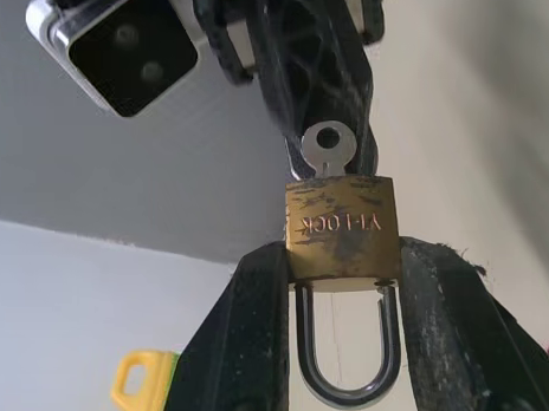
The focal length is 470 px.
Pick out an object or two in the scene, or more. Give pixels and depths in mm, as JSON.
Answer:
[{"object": "small gold-coloured brass padlock", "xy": [340, 226], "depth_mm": 96}, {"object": "tiny silvery key", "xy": [330, 150], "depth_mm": 114}]

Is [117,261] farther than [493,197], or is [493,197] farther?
[117,261]

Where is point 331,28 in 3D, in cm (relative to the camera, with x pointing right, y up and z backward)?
(1.5, 4.6, -12.1)

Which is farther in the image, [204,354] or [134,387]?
[134,387]

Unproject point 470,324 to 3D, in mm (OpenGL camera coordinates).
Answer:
(29, -17, -66)

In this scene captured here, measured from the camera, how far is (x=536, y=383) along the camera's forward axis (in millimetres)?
58

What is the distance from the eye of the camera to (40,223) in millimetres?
913

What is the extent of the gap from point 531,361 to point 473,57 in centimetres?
25.3

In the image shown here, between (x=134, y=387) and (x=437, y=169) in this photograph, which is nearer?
(x=437, y=169)

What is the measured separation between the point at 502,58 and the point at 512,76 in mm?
19

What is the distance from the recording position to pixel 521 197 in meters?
0.201

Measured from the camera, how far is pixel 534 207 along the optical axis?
0.191 metres

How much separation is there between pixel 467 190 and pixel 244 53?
152 mm

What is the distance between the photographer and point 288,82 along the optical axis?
0.386 ft

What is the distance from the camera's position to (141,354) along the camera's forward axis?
27.77 inches

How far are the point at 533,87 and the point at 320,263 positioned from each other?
174 millimetres

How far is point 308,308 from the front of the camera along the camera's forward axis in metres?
0.101

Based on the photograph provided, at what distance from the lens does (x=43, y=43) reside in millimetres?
164
